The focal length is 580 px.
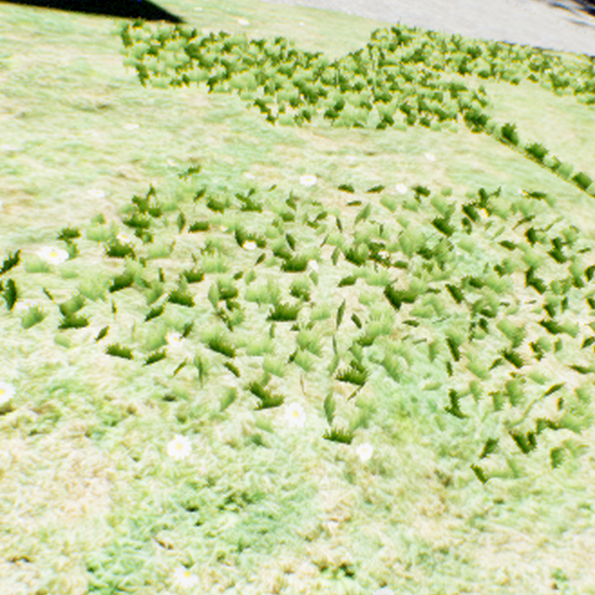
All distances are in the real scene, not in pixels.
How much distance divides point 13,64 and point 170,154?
1.34 meters

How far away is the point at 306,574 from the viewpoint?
1767mm

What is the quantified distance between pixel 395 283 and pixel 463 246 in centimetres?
53

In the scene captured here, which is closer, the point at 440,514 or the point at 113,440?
the point at 113,440

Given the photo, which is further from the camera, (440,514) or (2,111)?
(2,111)

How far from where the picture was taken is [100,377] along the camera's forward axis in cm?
196

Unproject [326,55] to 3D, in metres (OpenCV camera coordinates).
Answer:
(0.28, -2.17, 5.25)

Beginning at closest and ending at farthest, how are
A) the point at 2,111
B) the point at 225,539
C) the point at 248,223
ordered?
the point at 225,539 < the point at 248,223 < the point at 2,111

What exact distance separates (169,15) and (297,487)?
15.7 feet

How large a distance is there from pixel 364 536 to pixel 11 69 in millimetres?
3369

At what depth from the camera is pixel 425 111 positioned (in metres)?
4.30

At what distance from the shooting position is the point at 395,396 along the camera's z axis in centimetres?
227

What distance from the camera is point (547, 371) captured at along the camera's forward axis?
105 inches

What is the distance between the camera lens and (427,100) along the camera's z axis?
4.61 meters

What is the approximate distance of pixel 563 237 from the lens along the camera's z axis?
3343 mm

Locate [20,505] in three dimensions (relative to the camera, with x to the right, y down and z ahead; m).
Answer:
(-0.81, 0.62, 1.78)

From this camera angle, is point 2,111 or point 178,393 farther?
point 2,111

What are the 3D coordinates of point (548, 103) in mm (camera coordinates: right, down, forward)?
(2373, -1814, 5294)

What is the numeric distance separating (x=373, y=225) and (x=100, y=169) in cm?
137

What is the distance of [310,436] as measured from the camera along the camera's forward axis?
2.03 meters

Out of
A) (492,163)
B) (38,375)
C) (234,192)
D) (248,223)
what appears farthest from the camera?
(492,163)

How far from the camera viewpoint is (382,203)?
9.39 feet

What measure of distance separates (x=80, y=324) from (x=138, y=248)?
553 millimetres
